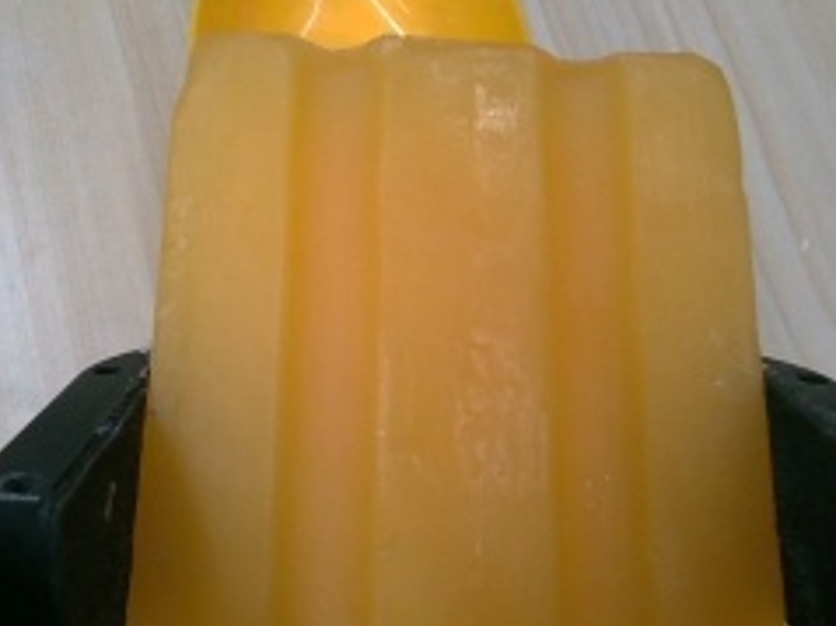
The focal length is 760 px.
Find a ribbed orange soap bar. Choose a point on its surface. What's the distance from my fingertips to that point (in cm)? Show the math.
Where the fingertips would meet: at (429, 379), depth ≈ 11.2 cm
Ribbed orange soap bar: at (456, 550), depth ≈ 7.7 cm
Ahead = object depth - fingertip depth = 7.7 - 11.2 = -3.5 cm
Right of the fingertips ≈ 0.0 cm
Down from the fingertips ≈ 1.5 cm
Straight-line distance = sqrt(ahead^2 + right^2 + down^2) = sqrt((-3.5)^2 + 0.0^2 + 1.5^2) = 3.8 cm
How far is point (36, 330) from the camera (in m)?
0.206
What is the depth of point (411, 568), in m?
0.076
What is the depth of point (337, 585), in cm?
7.7
